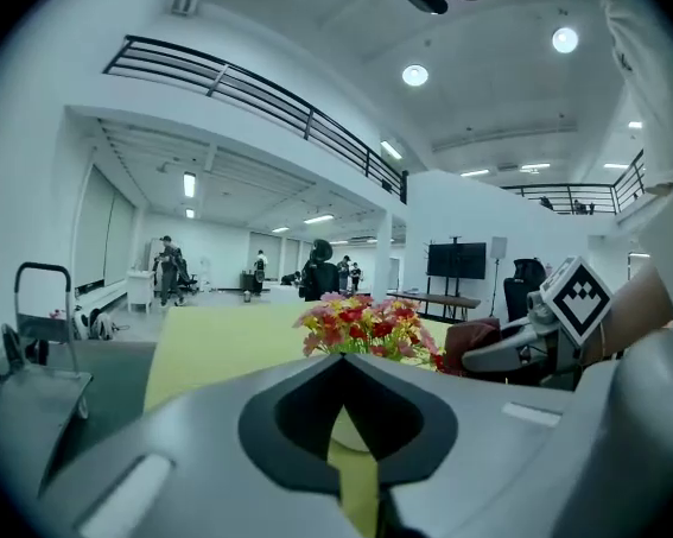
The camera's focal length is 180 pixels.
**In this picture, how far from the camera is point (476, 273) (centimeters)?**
286.2 centimeters

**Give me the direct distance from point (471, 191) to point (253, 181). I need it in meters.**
4.693 meters

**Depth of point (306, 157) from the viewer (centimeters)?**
232.9 centimeters

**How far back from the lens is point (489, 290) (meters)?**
2.809 meters

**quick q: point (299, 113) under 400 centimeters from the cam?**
Yes

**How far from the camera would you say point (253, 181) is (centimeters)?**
319.1 centimeters

